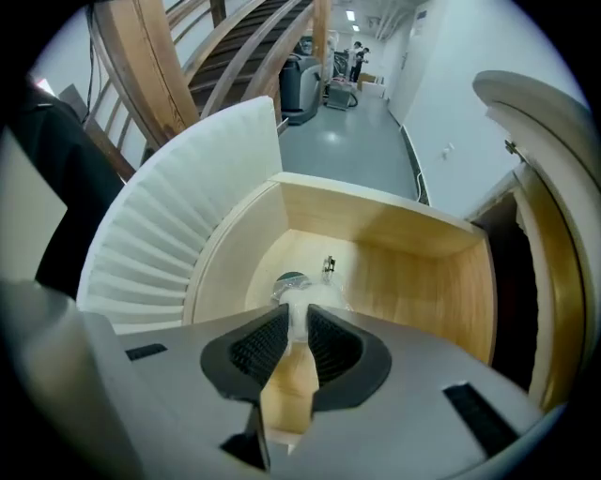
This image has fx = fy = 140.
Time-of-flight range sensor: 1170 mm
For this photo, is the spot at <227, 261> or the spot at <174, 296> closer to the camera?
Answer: Measured from the camera, the closer of the spot at <227, 261> and the spot at <174, 296> is the spot at <174, 296>.
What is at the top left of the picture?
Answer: A staircase with wooden railings
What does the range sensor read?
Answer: The time-of-flight range sensor reads 1170 mm.
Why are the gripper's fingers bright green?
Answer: The gripper's fingers are black, not bright green.
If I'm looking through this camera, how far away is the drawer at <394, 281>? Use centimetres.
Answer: The z-distance from the camera to the drawer at <394, 281> is 18.2 cm.
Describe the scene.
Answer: A gripper with black fingers reaches into an open, light wooden drawer with a curved, ribbed white side. Behind it is a corridor with a grey floor and white walls, with a wooden staircase on the left. People and some equipment are visible at the far end.
